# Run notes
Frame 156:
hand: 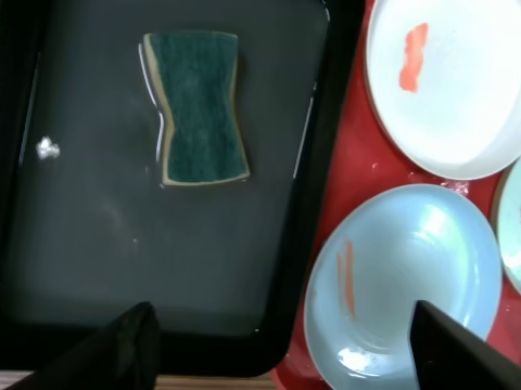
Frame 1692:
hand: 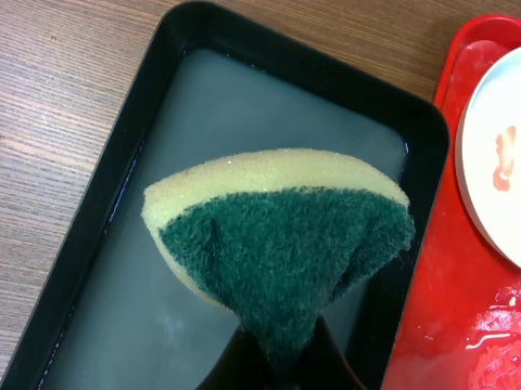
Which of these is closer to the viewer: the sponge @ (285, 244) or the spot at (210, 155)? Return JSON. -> {"answer": "sponge @ (285, 244)"}
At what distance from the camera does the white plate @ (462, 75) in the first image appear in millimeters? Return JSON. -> {"answer_mm": 282}
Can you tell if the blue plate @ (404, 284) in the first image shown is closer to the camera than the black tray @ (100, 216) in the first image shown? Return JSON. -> {"answer": false}
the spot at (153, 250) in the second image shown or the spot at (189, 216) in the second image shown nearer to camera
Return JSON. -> {"answer": "spot at (189, 216) in the second image shown"}
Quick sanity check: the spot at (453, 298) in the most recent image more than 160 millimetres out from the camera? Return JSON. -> {"answer": true}
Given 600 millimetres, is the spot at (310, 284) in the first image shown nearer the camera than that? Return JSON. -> {"answer": true}
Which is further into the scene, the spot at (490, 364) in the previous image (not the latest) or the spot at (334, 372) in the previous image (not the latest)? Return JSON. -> {"answer": "spot at (334, 372) in the previous image (not the latest)"}
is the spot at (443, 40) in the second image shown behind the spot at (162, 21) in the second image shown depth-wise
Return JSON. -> {"answer": true}
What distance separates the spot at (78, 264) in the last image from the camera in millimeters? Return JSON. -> {"answer_mm": 200}
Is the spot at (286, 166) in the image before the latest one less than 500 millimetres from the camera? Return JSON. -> {"answer": true}
